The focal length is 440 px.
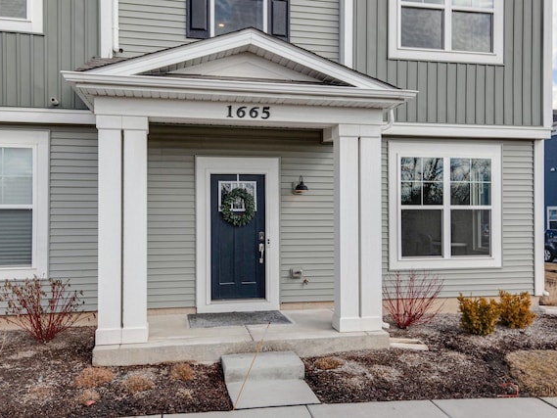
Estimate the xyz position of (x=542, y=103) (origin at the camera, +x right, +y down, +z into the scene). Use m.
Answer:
(4.38, -1.75, 7.32)

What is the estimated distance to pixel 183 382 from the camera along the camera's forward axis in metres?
4.26

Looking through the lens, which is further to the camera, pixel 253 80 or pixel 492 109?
pixel 492 109

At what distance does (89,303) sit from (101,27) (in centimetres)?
385

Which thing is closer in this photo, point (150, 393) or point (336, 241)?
point (150, 393)

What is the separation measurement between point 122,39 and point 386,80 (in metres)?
3.98

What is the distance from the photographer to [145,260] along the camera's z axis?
4864 mm

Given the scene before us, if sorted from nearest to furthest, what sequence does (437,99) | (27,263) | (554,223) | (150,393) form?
(150,393)
(27,263)
(437,99)
(554,223)

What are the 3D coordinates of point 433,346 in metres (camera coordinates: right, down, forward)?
(1.90, 1.69, 5.40)

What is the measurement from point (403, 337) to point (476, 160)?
3.32 m

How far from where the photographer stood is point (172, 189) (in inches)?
248

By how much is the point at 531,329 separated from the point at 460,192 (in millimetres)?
2265

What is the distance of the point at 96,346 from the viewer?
467 cm

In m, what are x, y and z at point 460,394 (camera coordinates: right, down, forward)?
(1.72, 1.75, 4.16)

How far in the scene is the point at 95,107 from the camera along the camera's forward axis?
4.73m

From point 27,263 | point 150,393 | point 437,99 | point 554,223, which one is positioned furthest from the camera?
point 554,223

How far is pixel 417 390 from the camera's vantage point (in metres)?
4.19

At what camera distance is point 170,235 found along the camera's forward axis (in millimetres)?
6304

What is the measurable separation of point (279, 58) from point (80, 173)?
3.17m

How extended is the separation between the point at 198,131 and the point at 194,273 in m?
2.08

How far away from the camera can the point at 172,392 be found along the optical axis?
404cm

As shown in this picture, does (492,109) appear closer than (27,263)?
No

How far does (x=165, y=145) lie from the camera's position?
627cm
